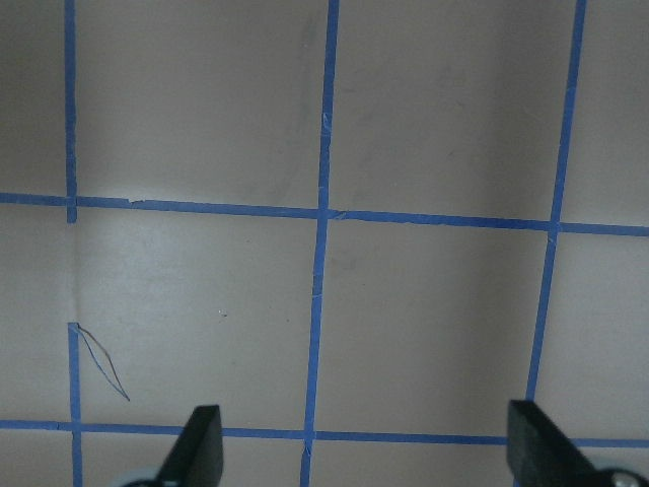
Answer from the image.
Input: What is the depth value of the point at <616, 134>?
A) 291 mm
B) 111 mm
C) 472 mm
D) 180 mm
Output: C
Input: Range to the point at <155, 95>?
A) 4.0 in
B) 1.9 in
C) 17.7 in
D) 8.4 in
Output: C
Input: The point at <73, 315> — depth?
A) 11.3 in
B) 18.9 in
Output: B
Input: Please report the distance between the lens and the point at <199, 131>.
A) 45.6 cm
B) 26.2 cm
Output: A
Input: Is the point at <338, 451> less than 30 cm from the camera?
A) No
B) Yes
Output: A
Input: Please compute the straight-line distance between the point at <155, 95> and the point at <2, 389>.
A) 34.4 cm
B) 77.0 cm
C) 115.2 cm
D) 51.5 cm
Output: A
